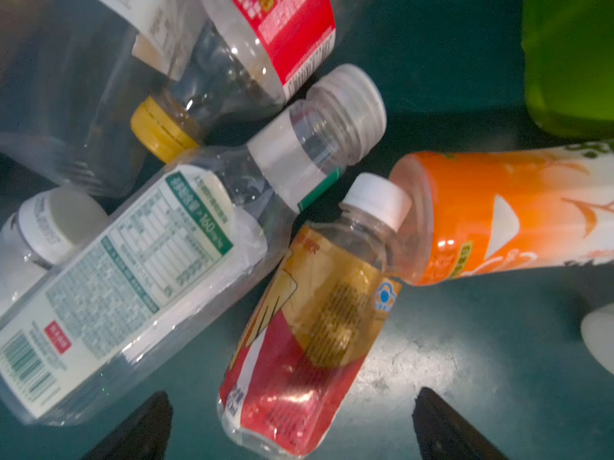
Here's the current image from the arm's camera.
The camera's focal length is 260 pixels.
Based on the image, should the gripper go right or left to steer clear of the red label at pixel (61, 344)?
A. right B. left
A. right
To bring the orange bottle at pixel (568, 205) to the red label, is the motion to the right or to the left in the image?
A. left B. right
A. left
